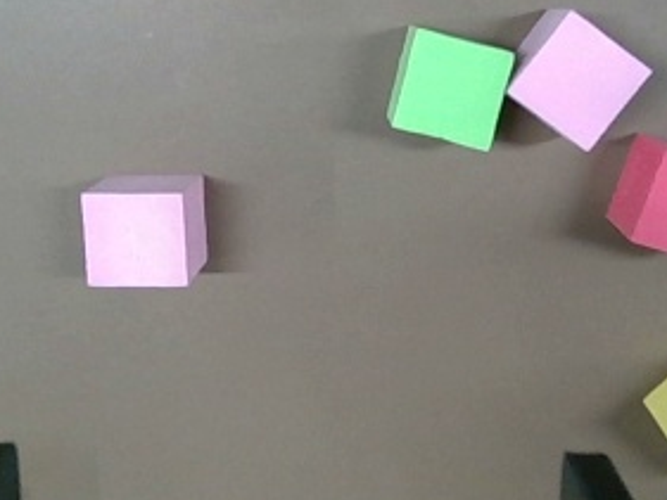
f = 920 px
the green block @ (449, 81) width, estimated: 64 mm
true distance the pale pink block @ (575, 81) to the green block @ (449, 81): 73 mm
